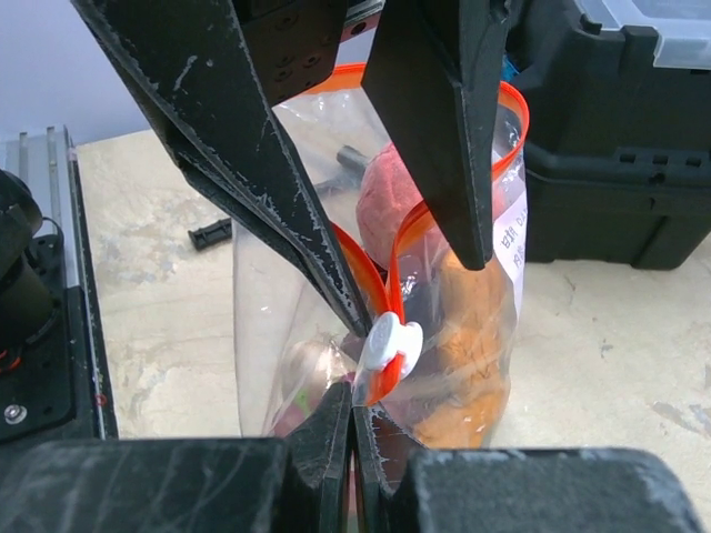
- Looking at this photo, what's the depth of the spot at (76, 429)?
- 0.338 metres.
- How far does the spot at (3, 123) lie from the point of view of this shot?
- 0.555 metres.
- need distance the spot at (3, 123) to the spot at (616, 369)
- 0.683 metres.
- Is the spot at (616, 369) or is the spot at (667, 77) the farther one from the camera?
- The spot at (616, 369).
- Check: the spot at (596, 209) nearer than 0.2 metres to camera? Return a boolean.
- False
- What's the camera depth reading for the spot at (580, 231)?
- 0.417 metres.
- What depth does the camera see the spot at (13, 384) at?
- 0.351 metres.
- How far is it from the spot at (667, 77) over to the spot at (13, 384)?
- 0.501 metres.
